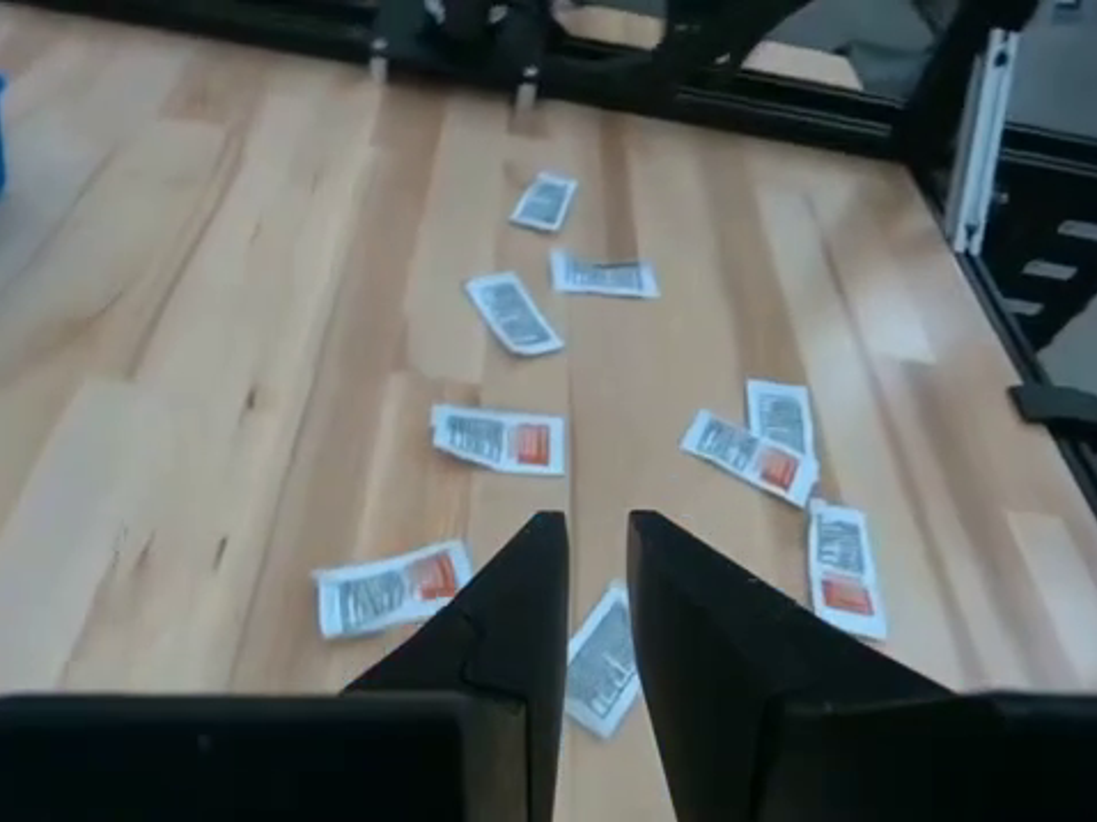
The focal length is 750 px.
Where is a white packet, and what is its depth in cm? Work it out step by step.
Pixel: (600, 657)
Edge pixels: (602, 598), (602, 738)
Span in the image = 738 - 598 = 140 px
Real span ≈ 5.3 cm
Depth = focal length * real span / span in the image = 750 * 5.3 / 140 = 28.4 cm
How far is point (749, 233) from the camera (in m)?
0.485
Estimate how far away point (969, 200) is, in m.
0.515
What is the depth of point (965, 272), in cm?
49.9
